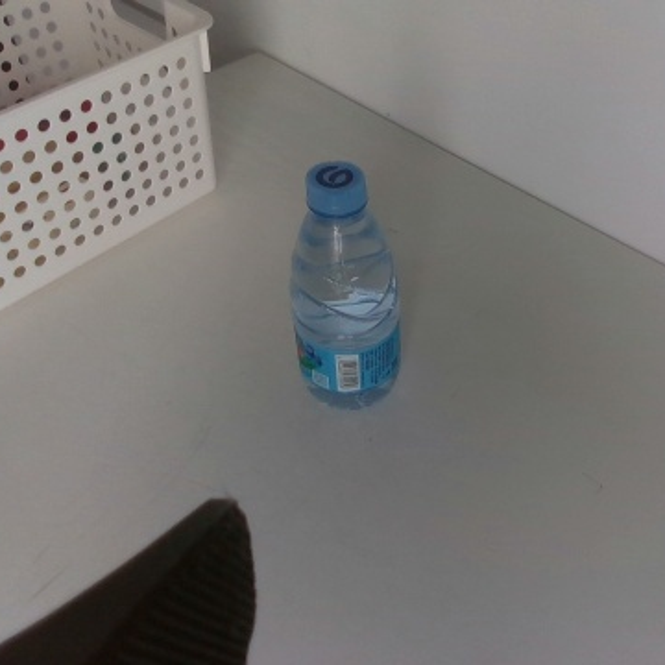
Input: Across, is the bottle bigger than 1 inch?
Output: Yes.
